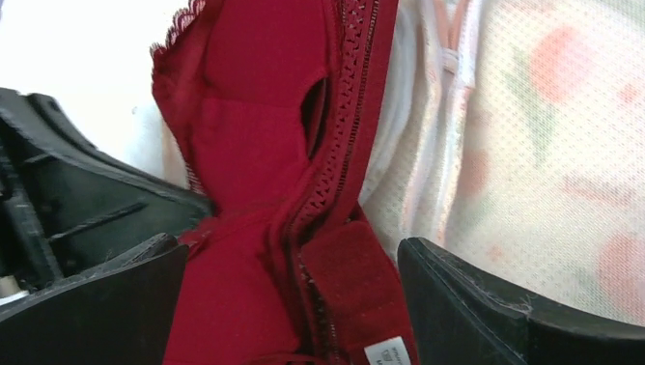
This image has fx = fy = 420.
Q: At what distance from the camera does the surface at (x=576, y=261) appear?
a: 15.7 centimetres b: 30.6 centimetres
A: a
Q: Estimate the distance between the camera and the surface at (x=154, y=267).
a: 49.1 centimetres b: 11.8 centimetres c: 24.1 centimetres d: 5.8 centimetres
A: b
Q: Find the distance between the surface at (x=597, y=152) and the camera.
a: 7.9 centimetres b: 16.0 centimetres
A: b
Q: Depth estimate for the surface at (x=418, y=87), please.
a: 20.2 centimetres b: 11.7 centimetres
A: a
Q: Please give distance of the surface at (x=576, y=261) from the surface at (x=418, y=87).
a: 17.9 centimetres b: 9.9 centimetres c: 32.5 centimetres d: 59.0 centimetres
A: b
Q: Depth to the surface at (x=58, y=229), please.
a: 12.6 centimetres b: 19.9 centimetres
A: b
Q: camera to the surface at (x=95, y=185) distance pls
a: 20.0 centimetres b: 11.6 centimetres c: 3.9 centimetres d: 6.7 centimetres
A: a
